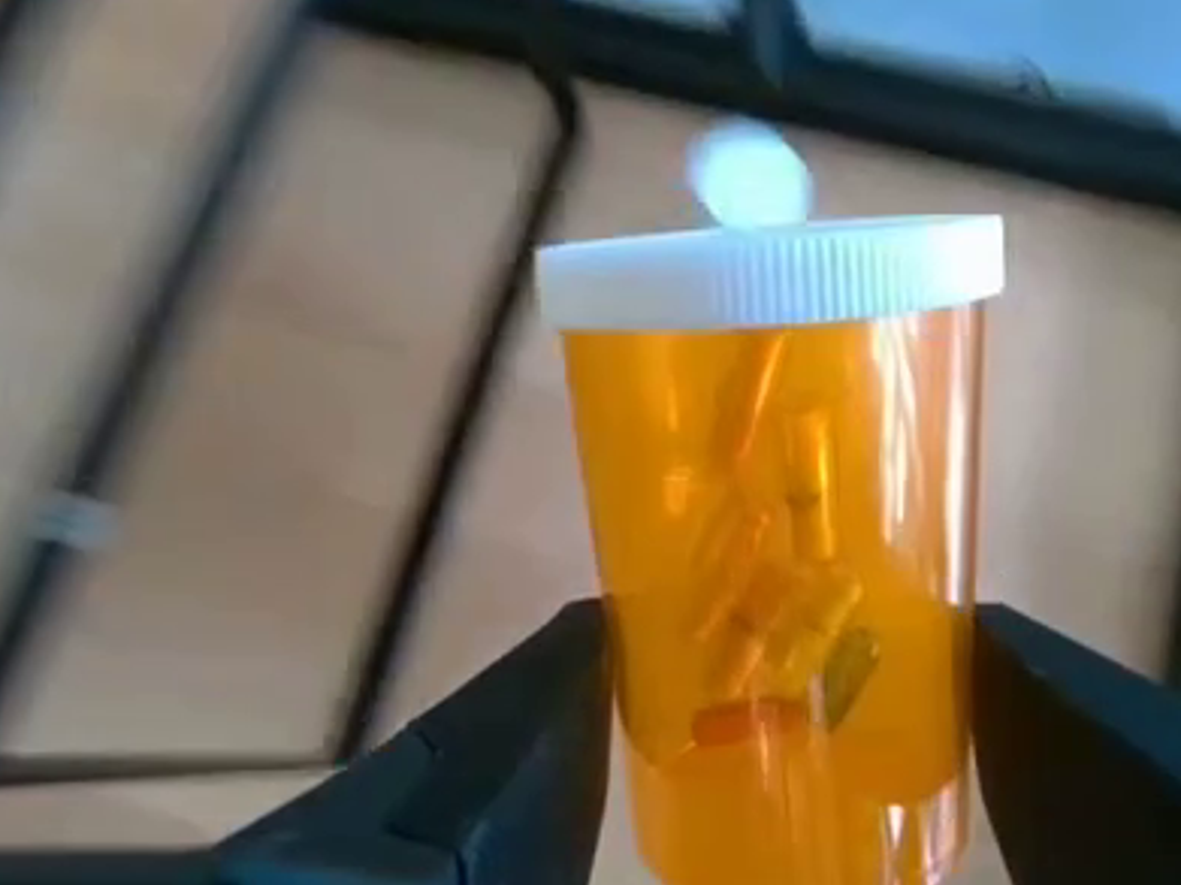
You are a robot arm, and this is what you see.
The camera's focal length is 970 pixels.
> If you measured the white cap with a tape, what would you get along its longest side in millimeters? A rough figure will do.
About 42 millimeters
